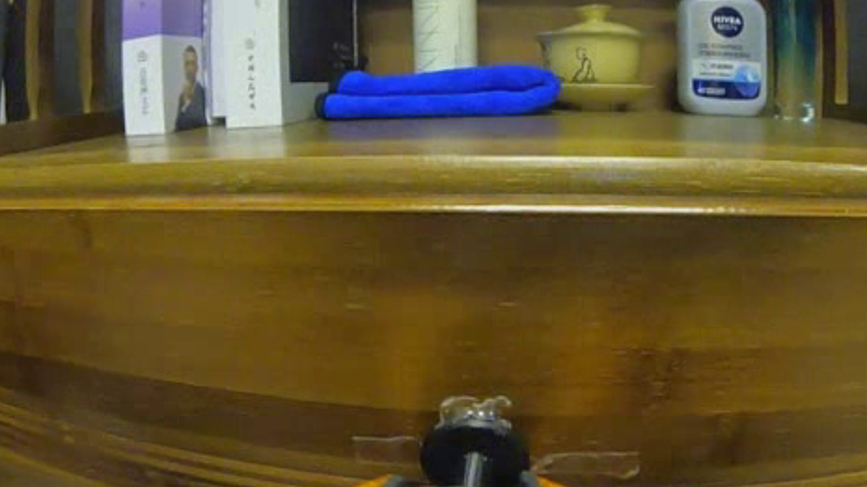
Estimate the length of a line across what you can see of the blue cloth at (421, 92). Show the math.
True size ≈ 13.4 cm
Opposite edges: (324, 96), (557, 88)
Size in the image = sqrt((557 - 324)^2 + (96 - 88)^2) = 233 px
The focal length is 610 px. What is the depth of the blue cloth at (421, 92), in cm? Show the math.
Distance from the camera = focal length * true size / size in the image = 610 * 13.4 / 233 = 35.1 cm
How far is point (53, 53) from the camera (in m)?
0.283
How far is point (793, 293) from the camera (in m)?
0.148
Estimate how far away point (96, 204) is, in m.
0.168
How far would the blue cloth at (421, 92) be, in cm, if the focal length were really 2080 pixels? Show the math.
Distance from the camera = focal length * true size / size in the image = 2080 * 13.4 / 233 = 119.6 cm
